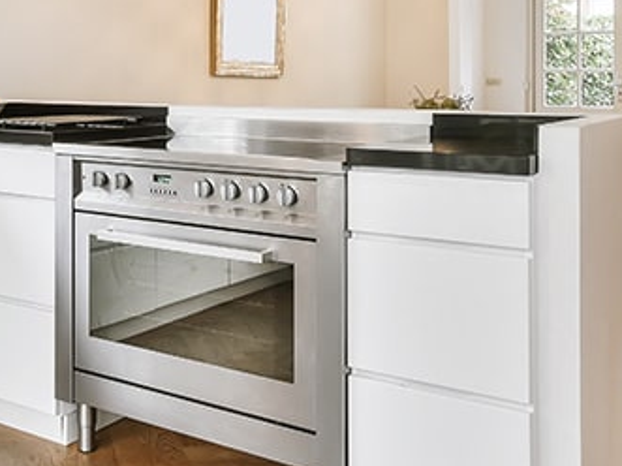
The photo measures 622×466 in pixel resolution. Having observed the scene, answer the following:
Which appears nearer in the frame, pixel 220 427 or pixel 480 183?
pixel 480 183

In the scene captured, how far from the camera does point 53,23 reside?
407 centimetres

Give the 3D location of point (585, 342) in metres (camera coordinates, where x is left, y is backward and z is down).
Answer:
(-0.47, -1.98, 0.19)

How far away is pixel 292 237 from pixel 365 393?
0.36 metres

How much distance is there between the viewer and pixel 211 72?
5.31 m

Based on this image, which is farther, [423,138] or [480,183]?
[423,138]

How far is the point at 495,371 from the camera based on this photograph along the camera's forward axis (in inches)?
79.3

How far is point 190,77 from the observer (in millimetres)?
5121

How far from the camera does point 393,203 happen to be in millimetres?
2074

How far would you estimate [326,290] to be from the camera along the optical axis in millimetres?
2172

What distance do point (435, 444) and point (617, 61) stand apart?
7501 mm

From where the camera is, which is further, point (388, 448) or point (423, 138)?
point (423, 138)

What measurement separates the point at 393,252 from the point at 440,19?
562cm

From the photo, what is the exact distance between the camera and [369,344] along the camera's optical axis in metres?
2.14

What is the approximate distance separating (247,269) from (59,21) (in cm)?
226

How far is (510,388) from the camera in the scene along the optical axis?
200 centimetres

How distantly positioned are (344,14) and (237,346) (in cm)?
491

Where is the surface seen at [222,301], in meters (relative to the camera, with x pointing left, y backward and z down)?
(0.21, -2.35, 0.16)

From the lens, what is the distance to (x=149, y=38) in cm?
474

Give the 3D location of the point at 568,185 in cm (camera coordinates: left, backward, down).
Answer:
(-44, -192, -9)

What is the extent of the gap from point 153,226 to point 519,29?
24.0ft
